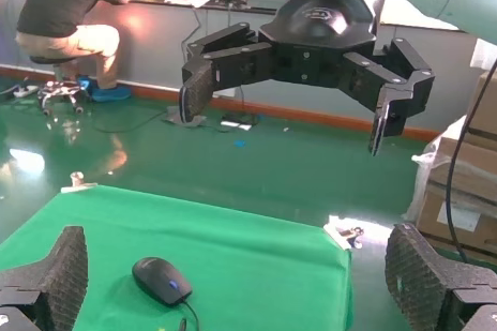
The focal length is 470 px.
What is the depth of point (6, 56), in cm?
368.0
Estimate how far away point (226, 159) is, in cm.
268.6
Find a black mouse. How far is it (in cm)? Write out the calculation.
Pixel: (162, 281)
Edge pixels: (140, 260), (182, 301)
Apparent size = √((182 − 140)² + (301 − 260)²) = 59 px
True size ≈ 9.6 cm
Distance from the camera = focal length × true size ÷ apparent size = 470 × 9.6 ÷ 59 = 76.5 cm
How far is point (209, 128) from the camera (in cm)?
304.5
